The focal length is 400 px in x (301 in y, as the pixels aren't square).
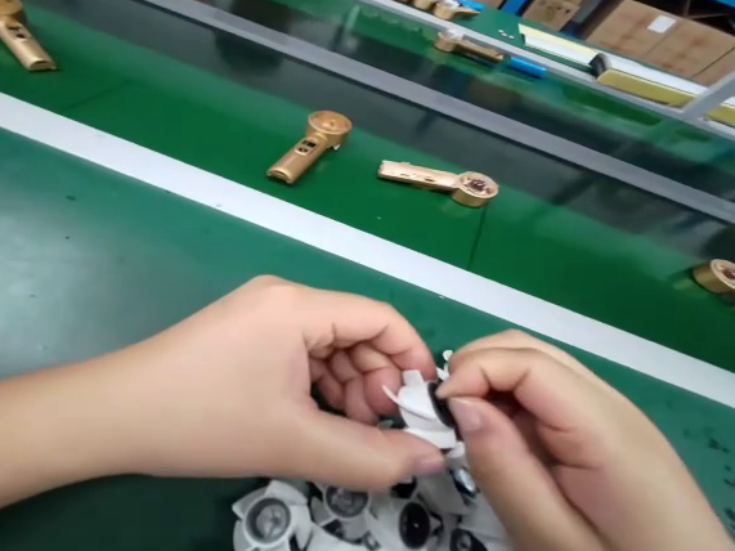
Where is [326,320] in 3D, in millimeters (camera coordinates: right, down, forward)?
(-15, 21, 149)

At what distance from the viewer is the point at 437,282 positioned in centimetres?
32.0

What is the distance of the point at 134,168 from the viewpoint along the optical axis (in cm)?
27.6

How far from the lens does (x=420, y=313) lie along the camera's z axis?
30.5cm

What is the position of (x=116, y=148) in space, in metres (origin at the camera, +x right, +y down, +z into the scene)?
(-0.196, -0.129, 0.279)

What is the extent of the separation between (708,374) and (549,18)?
2.413 m

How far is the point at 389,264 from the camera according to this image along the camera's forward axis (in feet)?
1.023

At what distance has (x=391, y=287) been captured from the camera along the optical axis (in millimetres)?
307

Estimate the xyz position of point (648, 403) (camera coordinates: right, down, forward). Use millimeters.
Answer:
(204, 121, 337)

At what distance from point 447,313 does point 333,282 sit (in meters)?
0.089

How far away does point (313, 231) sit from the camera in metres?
0.306

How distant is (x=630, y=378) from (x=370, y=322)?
27.5cm

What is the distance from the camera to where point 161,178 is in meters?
0.281

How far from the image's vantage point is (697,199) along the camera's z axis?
1.830ft

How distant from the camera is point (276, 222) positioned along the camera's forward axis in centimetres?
30.1
